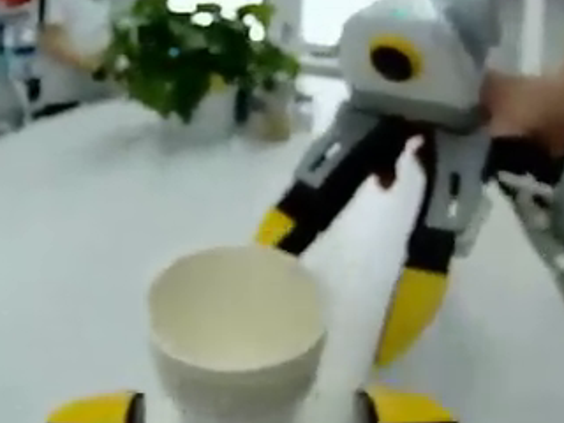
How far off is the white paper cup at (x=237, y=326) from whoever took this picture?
approx. 5.2 inches

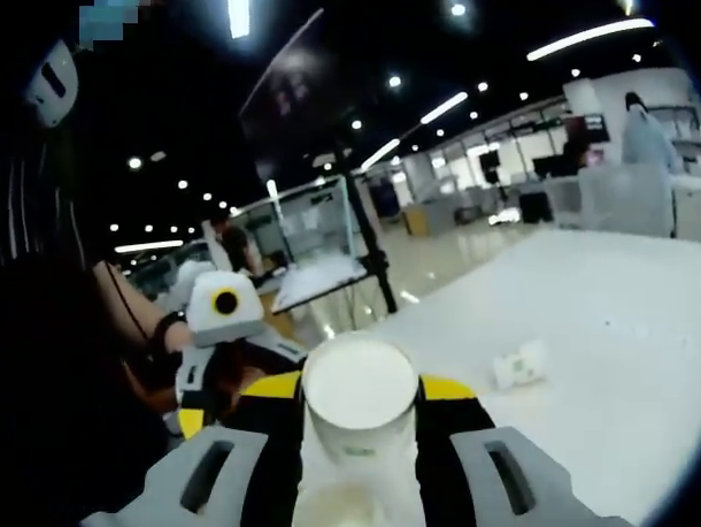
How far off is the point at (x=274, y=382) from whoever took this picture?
approx. 3.5 inches

